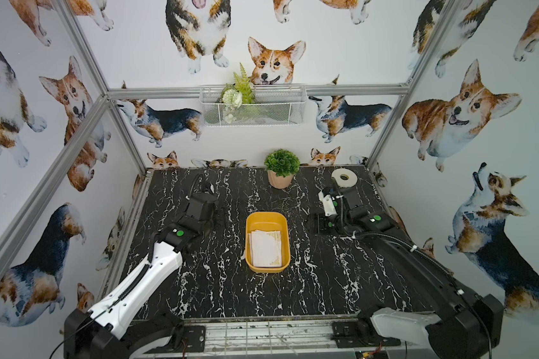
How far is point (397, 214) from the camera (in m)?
1.078
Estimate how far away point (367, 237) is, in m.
0.548
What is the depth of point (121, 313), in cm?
41.3
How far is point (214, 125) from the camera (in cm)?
92.6
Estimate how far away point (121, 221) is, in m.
1.055
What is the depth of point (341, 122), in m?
1.094
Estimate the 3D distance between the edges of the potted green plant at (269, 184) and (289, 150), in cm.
18.1
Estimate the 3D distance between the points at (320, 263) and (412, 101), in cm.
75.4
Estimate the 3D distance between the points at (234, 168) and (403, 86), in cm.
80.7
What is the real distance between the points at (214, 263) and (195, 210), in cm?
41.4
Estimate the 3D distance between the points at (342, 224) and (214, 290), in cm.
51.8
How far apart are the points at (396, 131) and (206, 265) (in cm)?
100.2
